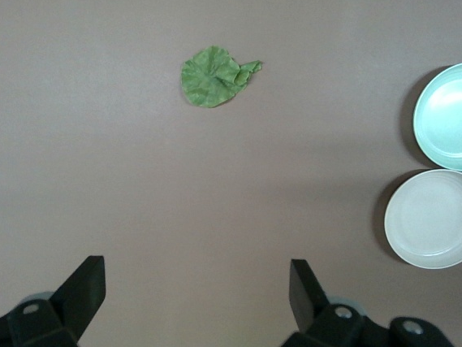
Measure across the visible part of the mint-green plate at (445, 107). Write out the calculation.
Actual size ~ 17.5 cm
Opposite edges: (444, 71), (444, 166)
Apparent size = 166 - 71 = 95 px
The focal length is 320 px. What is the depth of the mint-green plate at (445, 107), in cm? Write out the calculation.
Depth = focal length * actual size / apparent size = 320 * 17.5 / 95 = 58.9 cm
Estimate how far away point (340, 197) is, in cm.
62.0
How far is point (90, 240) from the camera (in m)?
0.650
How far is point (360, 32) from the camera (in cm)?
57.7
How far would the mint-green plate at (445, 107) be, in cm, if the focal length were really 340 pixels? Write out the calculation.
Depth = focal length * actual size / apparent size = 340 * 17.5 / 95 = 62.6 cm
